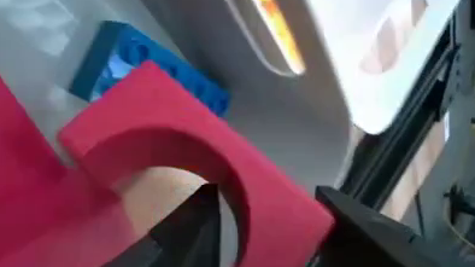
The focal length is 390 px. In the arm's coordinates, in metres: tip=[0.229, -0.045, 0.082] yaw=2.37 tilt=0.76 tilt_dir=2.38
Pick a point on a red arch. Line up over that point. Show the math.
Red arch: at (263, 259)
Going straight down, the gripper lands at: (120, 126)
Gap right in the picture: about -0.023 m (measured in the arm's xy plane; from this camera angle, the point appears right of the landing spot)
Gap up in the picture: about 0.003 m
Picture right, in the arm's axes = (cos(yaw), sin(yaw)) = (cos(2.37), sin(2.37)) = (-0.717, 0.697)
Picture up, in the arm's axes = (-sin(yaw), cos(yaw)) = (-0.697, -0.717)
Move = gap right * picture right + gap up * picture up = -0.023 * (-0.717, 0.697) + 0.003 * (-0.697, -0.717) = (0.014, -0.018) m
New position = tip + move = (0.229, -0.045) + (0.014, -0.018) = (0.243, -0.063) m
Length of the move = sqrt(0.014^2 + (-0.018)^2) = 0.023 m
Lined up before moving (within 0.02 m)? 0.023 >= 0.02, so no
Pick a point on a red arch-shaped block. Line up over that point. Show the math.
Red arch-shaped block: at (180, 144)
Going straight down, the gripper lands at: (120, 126)
Gap right in the picture: about -0.022 m (measured in the arm's xy plane; from this camera angle, the point appears right of the landing spot)
Gap up in the picture: about 0.020 m (measured in the arm's xy plane; from this camera angle, the point appears below the landing spot)
Picture right, in the arm's axes = (cos(yaw), sin(yaw)) = (cos(2.37), sin(2.37)) = (-0.717, 0.697)
Picture up, in the arm's axes = (-sin(yaw), cos(yaw)) = (-0.697, -0.717)
Move = gap right * picture right + gap up * picture up = -0.022 * (-0.717, 0.697) + 0.020 * (-0.697, -0.717) = (0.002, -0.030) m
New position = tip + move = (0.229, -0.045) + (0.002, -0.030) = (0.231, -0.075) m
Length of the move = sqrt(0.002^2 + (-0.030)^2) = 0.030 m
Lined up before moving (within 0.02 m)? 0.030 >= 0.02, so no
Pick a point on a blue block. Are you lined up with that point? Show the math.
Blue block: at (111, 45)
Going straight down, the gripper lands at: (120, 126)
Gap right in the picture: about -0.007 m
Gap up in the picture: about 0.036 m
Picture right, in the arm's axes = (cos(yaw), sin(yaw)) = (cos(2.37), sin(2.37)) = (-0.717, 0.697)
Picture up, in the arm's axes = (-sin(yaw), cos(yaw)) = (-0.697, -0.717)
Move = gap right * picture right + gap up * picture up = -0.007 * (-0.717, 0.697) + 0.036 * (-0.697, -0.717) = (-0.020, -0.031) m
New position = tip + move = (0.229, -0.045) + (-0.020, -0.031) = (0.209, -0.076) m
Length of the move = sqrt((-0.020)^2 + (-0.031)^2) = 0.037 m
Lined up (within 0.02 m)? 0.037 >= 0.02, so no
